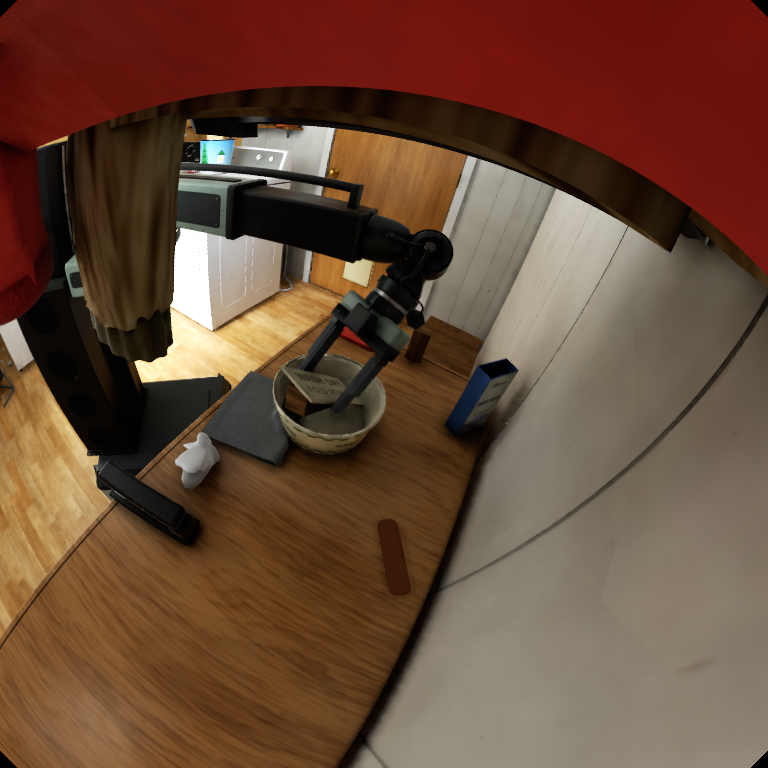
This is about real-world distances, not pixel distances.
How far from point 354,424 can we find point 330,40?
1.854 ft

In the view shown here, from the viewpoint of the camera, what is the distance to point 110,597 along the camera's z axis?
24.5 centimetres

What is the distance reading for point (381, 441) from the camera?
1.853 feet

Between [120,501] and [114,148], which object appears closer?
[114,148]

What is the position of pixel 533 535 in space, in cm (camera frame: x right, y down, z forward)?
(13.5, 13.7, 24.5)

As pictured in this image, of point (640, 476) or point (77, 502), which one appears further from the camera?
point (77, 502)

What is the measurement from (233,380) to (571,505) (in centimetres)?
164.4

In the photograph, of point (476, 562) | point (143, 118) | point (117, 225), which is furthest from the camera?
point (476, 562)

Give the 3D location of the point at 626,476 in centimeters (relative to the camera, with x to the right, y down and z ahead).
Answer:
(15.8, 6.0, 16.0)

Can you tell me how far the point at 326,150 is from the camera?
1753 mm

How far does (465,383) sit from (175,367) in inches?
60.94

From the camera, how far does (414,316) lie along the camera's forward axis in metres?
0.510

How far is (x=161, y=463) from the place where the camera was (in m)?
0.415

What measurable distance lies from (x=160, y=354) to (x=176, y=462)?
0.551 feet

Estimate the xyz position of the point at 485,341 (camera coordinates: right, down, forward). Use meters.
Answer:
(0.682, -0.286, 2.065)

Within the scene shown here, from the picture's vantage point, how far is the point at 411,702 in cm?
21.7

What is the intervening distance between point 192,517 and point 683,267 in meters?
0.587

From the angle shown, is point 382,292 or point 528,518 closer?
point 528,518

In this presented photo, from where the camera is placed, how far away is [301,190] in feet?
6.621

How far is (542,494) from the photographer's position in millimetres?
273

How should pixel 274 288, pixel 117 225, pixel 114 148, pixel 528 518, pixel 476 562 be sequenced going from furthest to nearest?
pixel 274 288 > pixel 476 562 > pixel 528 518 > pixel 117 225 > pixel 114 148

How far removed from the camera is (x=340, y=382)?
580mm

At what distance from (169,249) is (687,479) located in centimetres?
41.6
